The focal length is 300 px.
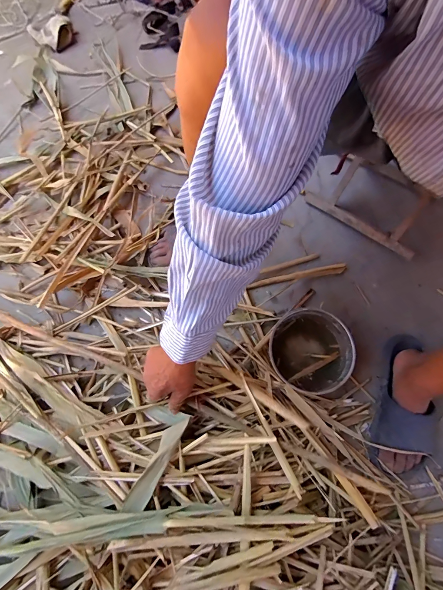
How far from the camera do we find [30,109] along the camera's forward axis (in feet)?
3.166

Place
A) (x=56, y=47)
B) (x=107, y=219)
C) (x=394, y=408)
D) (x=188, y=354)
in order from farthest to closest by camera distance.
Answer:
(x=56, y=47) → (x=107, y=219) → (x=394, y=408) → (x=188, y=354)

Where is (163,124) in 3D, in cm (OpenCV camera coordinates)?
(-16.1, -47.6, 85.4)

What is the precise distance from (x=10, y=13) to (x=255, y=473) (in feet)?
5.893

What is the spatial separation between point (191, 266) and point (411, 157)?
259mm

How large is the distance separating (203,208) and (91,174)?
0.626 meters

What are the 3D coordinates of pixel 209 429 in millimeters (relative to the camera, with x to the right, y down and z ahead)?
(-22, 248, 547)

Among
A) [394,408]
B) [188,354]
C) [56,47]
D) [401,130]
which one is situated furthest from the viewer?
[56,47]

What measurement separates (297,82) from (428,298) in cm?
67.4

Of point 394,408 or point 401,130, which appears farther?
point 394,408

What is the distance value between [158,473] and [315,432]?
27.8 cm

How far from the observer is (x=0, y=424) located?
1.821 feet

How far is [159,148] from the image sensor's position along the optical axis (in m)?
0.801

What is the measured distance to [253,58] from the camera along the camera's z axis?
202mm

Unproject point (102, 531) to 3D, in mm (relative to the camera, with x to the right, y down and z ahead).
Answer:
(-168, 335, 424)

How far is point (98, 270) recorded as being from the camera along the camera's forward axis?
65.9cm

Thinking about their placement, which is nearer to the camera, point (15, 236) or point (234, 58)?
point (234, 58)

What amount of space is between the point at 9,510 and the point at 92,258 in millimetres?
500

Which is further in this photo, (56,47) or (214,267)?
(56,47)

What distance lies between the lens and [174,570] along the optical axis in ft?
1.384

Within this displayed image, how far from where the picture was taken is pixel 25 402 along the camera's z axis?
563 millimetres

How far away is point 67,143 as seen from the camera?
0.844m

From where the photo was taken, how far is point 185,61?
326mm
